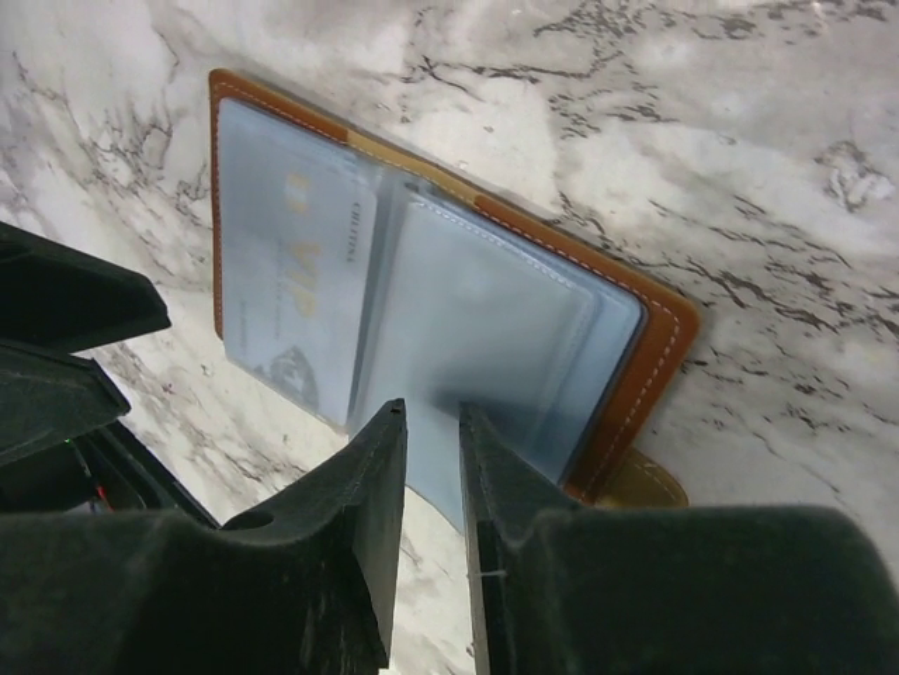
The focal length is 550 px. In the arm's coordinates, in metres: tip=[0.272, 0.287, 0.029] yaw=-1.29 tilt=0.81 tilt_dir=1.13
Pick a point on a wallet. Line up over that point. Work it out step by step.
Wallet: pixel (379, 280)
Spot straight below the gripper: (446, 405)
Error right in the image ≈ -0.020 m
Error up in the image ≈ 0.034 m
Image right, in the arm's axes = (cos(yaw), sin(yaw)) = (cos(-1.29), sin(-1.29)) = (0.277, -0.961)
Image up, in the arm's axes = (-sin(yaw), cos(yaw)) = (0.961, 0.277)
Move = error right × image right + error up × image up = -0.020 × (0.277, -0.961) + 0.034 × (0.961, 0.277) = (0.027, 0.029) m
New position = tip + move = (0.272, 0.287) + (0.027, 0.029) = (0.299, 0.316) m
Distance to move = √(0.027² + 0.029²) = 0.040 m
Lined up before the move (within 0.02 m)? 0.040 ≥ 0.02, so no
